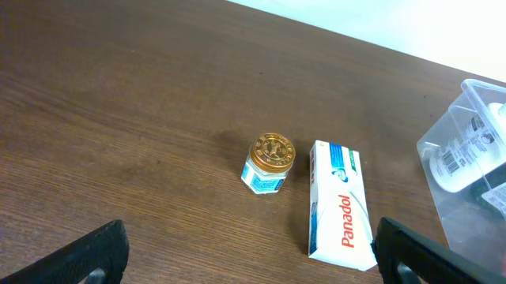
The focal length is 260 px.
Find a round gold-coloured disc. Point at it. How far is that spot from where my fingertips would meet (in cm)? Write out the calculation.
Where the fingertips would meet: at (251, 232), depth ≈ 9.5 cm
Round gold-coloured disc: at (273, 150), depth ≈ 22.4 cm
Forward = object depth − fingertip depth = 22.4 − 9.5 = 12.9 cm
Right of the fingertips ≈ 1.7 cm
Down from the fingertips ≈ -2.7 cm
Distance = √(forward² + right² + down²) = √(12.9² + 1.7² + (-2.7)²) = 13.3 cm
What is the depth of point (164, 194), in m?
0.232
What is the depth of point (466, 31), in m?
0.521
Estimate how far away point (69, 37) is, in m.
0.355
